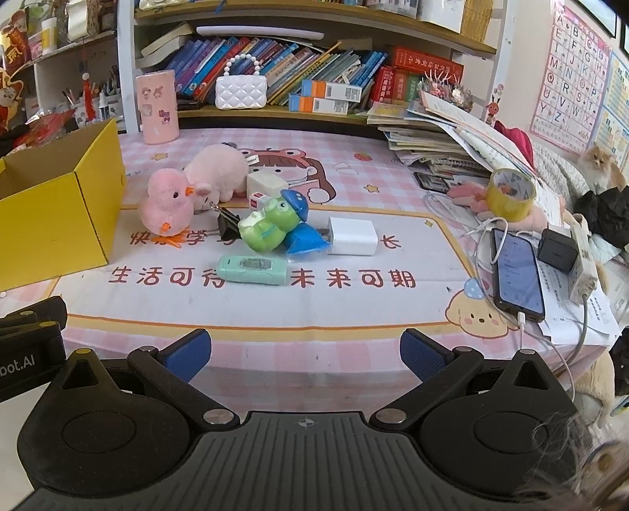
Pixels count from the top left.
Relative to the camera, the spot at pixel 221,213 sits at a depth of 33.7 centimetres.
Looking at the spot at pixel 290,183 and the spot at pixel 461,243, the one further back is the spot at pixel 290,183.
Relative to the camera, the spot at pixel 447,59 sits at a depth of 60.2 centimetres.
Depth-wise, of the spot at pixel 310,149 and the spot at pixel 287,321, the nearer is the spot at pixel 287,321.
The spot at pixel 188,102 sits 63.6 centimetres from the camera.
